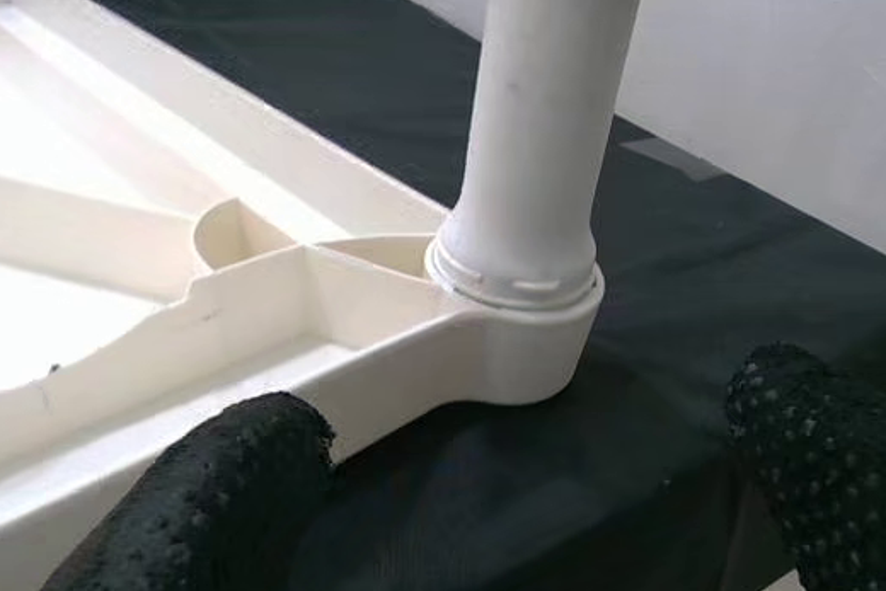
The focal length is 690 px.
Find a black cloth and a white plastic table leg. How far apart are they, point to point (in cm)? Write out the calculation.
Black cloth: at (510, 568), depth: about 19.1 cm
White plastic table leg: at (513, 244), depth: about 20.1 cm
Difference in the image plane: about 9.1 cm
Depth difference = 20.1 - 19.1 = 1.0 cm
Straight-line distance = sqrt(difference in the image plane^2 + depth difference^2) = sqrt(9.1^2 + 1.0^2) = 9.2 cm
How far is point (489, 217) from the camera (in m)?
0.201
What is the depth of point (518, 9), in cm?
17.6
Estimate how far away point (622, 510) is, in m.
0.213
